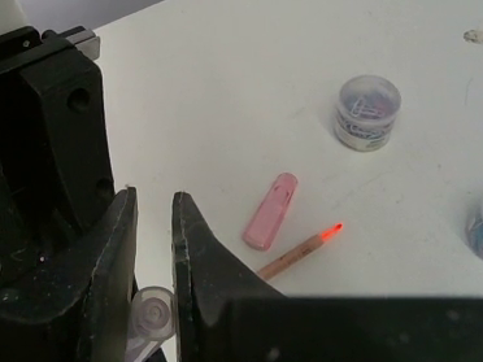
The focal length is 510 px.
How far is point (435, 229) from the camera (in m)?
0.447
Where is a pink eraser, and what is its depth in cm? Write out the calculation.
Position in the image: (268, 221)
Endpoints: (253, 247), (289, 174)
Span in pixels = √((289 − 253)² + (247 − 174)²) = 81 px
Physical span ≈ 8.0 cm
Depth = focal length × physical span ÷ span in pixels = 510 × 8.0 ÷ 81 = 50.4 cm
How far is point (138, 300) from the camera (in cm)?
12.2
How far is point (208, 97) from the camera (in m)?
0.558
